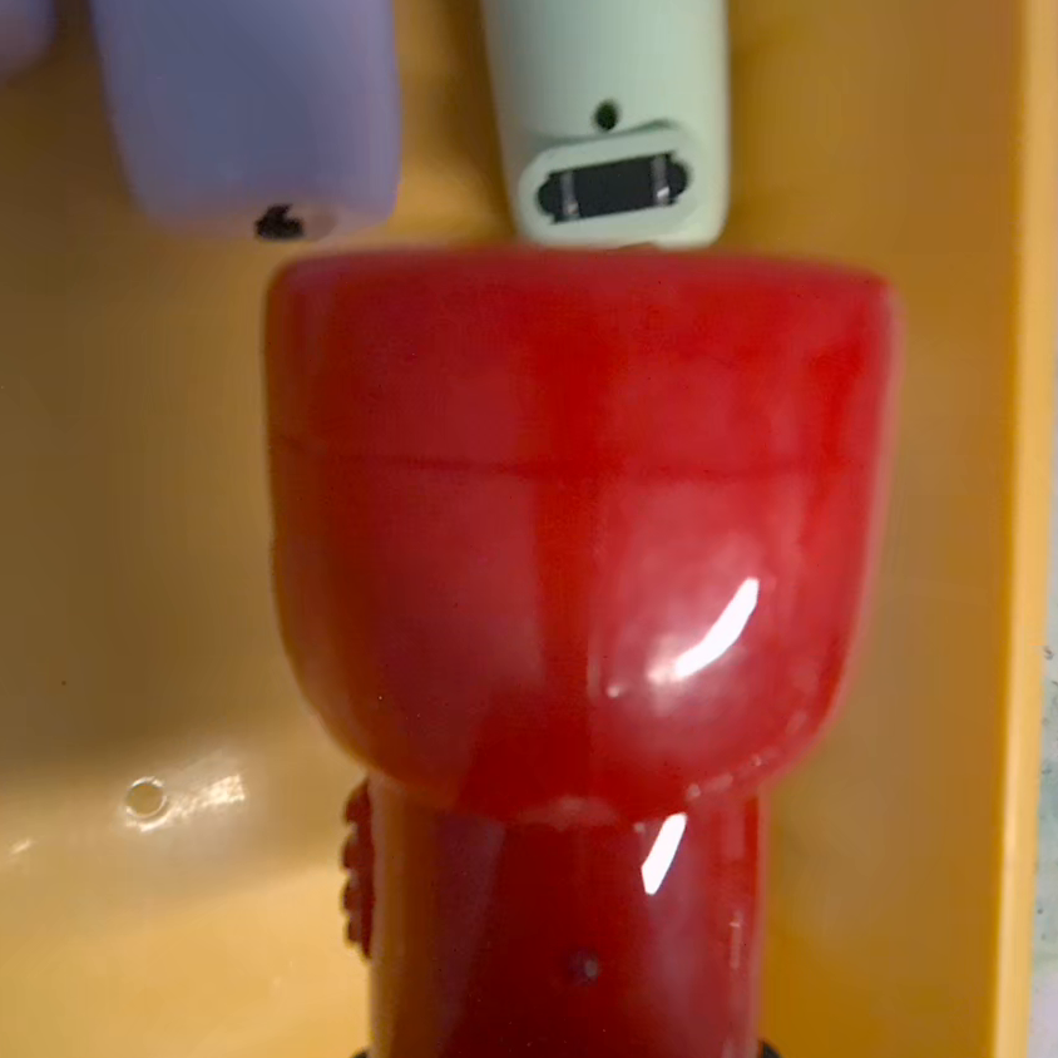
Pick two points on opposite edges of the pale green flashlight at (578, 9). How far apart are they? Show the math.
True size ≈ 3.5 cm
Edges: (483, 15), (725, 1)
Size in pixels = sqrt((725 - 483)^2 + (15 - 1)^2) = 242 px
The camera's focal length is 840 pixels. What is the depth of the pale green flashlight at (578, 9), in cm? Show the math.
Distance = focal length * true size / size in pixels = 840 * 3.5 / 242 = 12.1 cm
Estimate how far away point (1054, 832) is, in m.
0.25
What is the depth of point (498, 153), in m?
0.14
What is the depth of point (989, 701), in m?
0.12
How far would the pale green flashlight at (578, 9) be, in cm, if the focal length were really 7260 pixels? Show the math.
Distance = focal length * true size / size in pixels = 7260 * 3.5 / 242 = 105.0 cm
